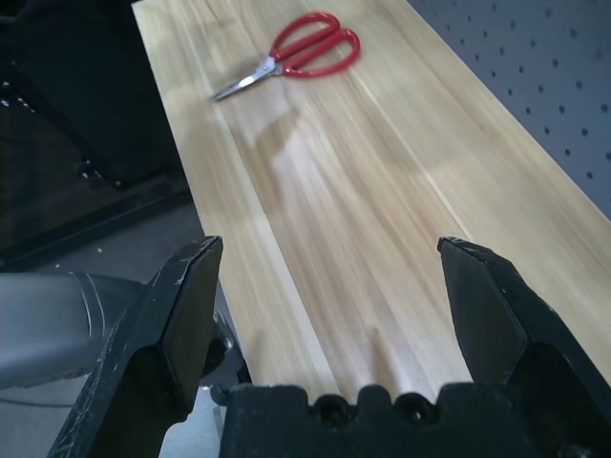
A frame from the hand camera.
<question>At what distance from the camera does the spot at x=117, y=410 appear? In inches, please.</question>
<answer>2.7 in</answer>
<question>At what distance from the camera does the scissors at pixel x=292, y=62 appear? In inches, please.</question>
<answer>15.0 in</answer>
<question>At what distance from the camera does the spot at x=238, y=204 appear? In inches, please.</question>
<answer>12.6 in</answer>
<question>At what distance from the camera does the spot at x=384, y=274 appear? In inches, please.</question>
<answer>11.1 in</answer>
